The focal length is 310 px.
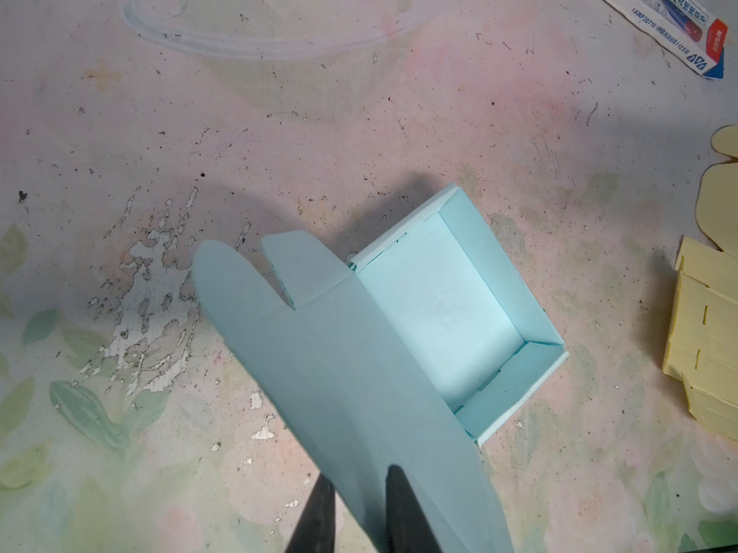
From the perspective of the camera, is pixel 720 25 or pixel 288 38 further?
pixel 720 25

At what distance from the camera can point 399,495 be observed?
76 millimetres

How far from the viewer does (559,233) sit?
311 millimetres

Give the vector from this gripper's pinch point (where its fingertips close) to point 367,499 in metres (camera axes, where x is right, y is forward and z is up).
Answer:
(0.004, -0.008, 0.001)

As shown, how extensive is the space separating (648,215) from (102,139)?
50.1 centimetres

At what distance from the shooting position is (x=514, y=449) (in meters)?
0.27

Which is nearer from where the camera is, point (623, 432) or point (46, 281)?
point (46, 281)

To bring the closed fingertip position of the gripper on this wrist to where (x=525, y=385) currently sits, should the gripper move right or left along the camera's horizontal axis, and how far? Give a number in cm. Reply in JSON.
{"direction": "right", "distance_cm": 13.0}

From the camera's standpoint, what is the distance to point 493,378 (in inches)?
10.60

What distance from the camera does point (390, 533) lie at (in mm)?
67

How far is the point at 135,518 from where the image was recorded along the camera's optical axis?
7.92 inches

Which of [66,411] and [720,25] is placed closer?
[66,411]

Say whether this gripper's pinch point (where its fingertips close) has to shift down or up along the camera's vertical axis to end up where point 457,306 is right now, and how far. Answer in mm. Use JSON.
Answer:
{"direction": "up", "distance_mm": 32}

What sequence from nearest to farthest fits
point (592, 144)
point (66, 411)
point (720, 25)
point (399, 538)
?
point (399, 538)
point (66, 411)
point (592, 144)
point (720, 25)

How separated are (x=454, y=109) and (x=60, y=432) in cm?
39.5

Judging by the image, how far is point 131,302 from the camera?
0.726 feet

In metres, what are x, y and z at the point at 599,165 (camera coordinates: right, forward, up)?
(0.234, 0.333, 0.104)

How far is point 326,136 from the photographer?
0.894 feet

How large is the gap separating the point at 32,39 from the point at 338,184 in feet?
0.79

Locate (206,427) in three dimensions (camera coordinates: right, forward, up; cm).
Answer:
(-12.1, 22.0, -10.6)

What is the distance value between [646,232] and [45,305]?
53.1cm

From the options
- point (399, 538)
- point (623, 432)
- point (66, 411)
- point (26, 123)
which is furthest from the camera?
point (623, 432)

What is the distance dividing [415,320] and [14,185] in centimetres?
30.9

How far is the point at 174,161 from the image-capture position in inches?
9.55

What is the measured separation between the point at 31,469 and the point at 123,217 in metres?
0.17

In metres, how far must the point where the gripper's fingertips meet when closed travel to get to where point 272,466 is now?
0.17

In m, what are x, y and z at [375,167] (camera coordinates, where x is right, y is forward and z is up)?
(0.005, 0.278, 0.087)
